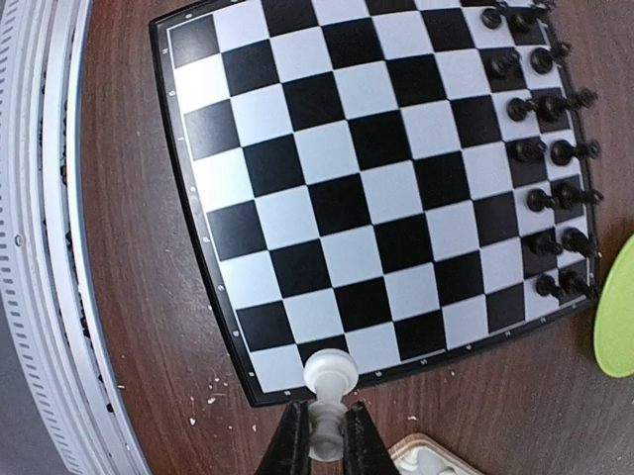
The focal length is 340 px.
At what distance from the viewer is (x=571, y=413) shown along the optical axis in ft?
0.781

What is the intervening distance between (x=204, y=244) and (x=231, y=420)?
14.7cm

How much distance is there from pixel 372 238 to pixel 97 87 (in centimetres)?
22.8

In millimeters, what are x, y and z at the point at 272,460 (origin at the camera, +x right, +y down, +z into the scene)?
(-11, 50, 62)

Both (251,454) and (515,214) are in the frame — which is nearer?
(515,214)

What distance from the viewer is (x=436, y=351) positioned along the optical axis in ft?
0.681

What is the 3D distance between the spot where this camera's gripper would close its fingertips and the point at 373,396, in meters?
0.158

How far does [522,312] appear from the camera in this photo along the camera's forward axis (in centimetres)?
20.4

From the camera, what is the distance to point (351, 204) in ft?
0.633

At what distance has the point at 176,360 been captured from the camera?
227mm

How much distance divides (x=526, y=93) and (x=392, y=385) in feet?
0.744

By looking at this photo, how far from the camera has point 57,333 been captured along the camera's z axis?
225 mm

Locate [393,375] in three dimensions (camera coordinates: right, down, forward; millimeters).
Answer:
(48, 95, 210)

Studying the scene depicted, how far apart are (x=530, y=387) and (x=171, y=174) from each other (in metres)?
0.330

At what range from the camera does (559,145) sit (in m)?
0.182

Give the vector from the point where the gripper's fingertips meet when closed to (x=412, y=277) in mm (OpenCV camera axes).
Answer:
(54, -29, 107)

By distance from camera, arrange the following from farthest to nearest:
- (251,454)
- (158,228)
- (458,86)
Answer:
1. (251,454)
2. (158,228)
3. (458,86)

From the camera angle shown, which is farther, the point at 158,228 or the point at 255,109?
the point at 158,228

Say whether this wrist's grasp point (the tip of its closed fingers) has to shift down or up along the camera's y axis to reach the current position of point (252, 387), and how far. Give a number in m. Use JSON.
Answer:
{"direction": "down", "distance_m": 0.050}

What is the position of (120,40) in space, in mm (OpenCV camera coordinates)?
(-151, -147, 192)

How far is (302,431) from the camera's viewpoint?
7.3cm

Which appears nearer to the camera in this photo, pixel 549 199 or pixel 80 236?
pixel 549 199

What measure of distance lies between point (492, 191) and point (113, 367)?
0.317 metres

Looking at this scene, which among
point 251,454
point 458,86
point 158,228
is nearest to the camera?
point 458,86

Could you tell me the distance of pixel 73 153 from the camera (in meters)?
0.203

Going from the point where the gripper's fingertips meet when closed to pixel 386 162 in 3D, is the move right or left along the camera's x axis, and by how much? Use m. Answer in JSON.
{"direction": "right", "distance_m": 0.036}

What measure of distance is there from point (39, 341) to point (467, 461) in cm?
41.4
